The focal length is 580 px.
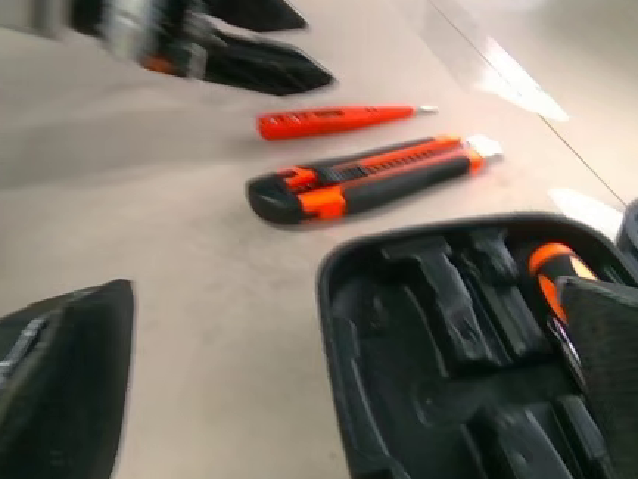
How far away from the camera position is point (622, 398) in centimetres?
8.4

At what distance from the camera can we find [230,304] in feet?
0.906

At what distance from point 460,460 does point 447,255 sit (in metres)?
0.090

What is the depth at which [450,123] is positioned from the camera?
0.383 metres

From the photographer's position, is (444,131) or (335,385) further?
(444,131)

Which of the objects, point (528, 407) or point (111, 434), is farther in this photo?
point (528, 407)

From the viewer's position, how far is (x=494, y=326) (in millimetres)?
254

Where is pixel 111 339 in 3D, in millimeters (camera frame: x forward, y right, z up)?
(85, -31, -15)

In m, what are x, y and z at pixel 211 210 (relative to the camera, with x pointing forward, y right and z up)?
(0.319, -0.060, 0.016)

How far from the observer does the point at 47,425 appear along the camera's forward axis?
0.209ft

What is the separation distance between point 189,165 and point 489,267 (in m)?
0.182

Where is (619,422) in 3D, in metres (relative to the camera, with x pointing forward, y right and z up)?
(0.085, 0.042, -0.026)

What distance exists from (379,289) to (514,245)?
0.069 metres

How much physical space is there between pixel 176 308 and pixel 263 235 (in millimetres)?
63

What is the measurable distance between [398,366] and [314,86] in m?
0.176

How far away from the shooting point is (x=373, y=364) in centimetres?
24.3

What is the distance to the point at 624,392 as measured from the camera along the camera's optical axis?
8.4cm

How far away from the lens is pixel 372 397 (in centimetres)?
23.2

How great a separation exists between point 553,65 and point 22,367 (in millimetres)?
446

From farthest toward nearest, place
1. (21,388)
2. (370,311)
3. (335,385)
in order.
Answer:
(370,311) > (335,385) > (21,388)

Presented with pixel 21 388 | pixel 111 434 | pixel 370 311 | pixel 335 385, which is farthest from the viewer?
pixel 370 311

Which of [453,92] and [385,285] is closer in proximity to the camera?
[385,285]

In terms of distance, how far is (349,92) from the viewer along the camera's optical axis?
0.401 m
